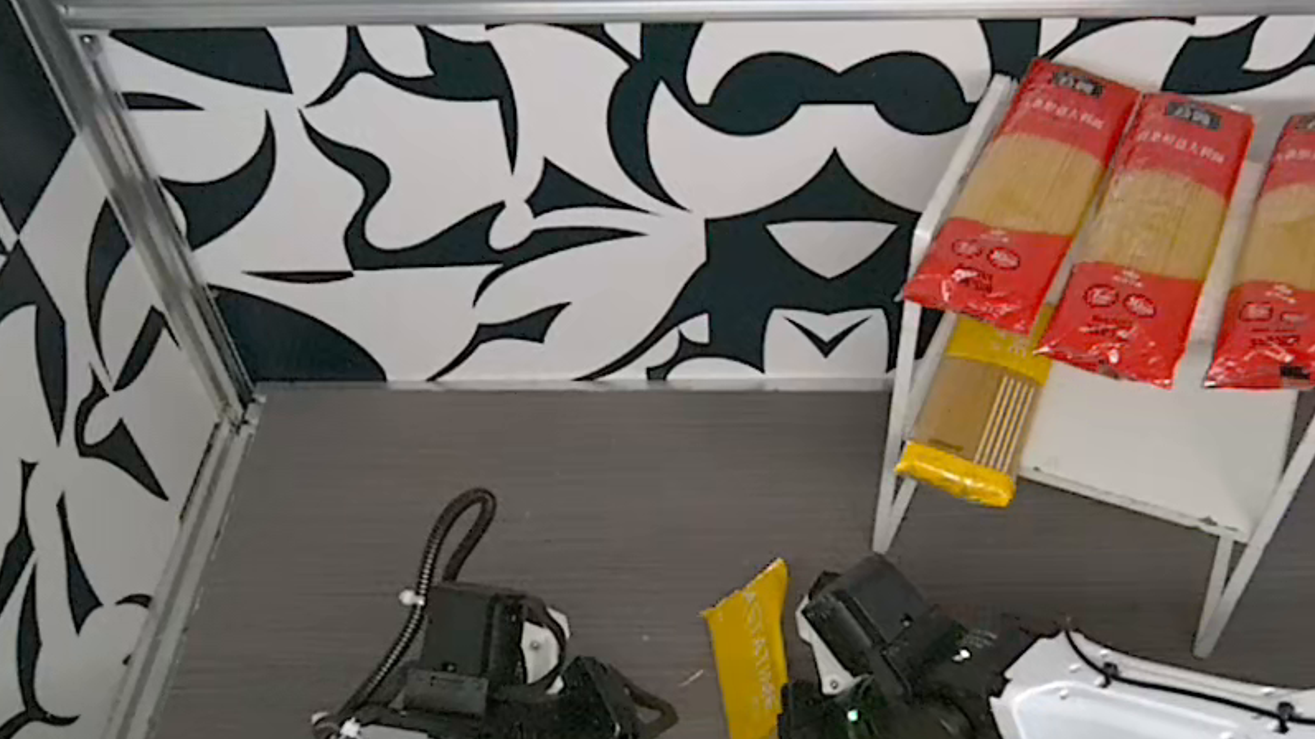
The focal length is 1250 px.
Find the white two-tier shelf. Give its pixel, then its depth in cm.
(1215, 462), 96.4 cm
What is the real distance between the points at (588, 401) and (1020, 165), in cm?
55.2
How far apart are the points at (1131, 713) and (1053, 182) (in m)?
0.430
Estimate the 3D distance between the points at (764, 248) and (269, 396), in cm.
52.3
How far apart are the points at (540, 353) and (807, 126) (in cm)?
36.2
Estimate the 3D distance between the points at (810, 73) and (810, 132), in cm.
5.5
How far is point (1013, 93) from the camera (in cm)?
94.3
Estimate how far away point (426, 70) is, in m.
1.027
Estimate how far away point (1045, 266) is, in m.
0.827
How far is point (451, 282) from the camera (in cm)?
120.0
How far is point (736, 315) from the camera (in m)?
1.233
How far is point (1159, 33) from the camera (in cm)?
100.5
